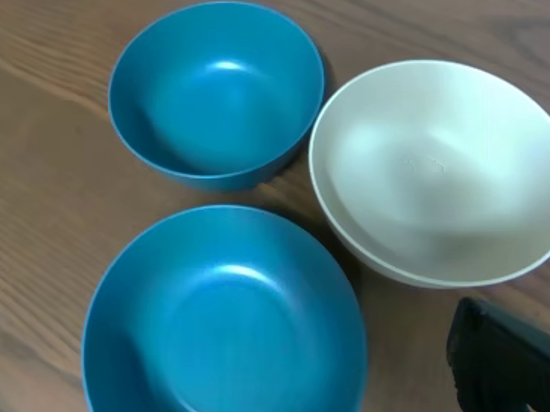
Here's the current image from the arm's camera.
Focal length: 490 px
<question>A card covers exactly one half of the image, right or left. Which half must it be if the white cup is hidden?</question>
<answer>Right.</answer>
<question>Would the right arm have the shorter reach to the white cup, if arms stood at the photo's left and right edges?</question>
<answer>Yes.</answer>
